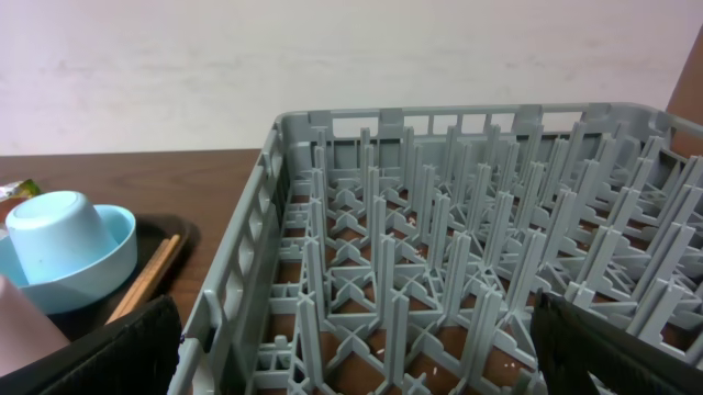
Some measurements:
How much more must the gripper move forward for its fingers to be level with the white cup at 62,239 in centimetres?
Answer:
about 17.3 centimeters
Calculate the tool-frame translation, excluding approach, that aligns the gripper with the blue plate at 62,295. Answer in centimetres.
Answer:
23.8 centimeters to the left / 12.6 centimeters down
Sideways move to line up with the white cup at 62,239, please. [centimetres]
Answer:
23.4 centimeters to the left
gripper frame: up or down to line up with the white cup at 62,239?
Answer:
down
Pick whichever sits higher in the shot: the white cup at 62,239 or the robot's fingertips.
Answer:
the white cup at 62,239
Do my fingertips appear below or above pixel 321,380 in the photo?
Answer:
above
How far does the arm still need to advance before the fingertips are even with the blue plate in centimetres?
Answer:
about 15.8 centimeters
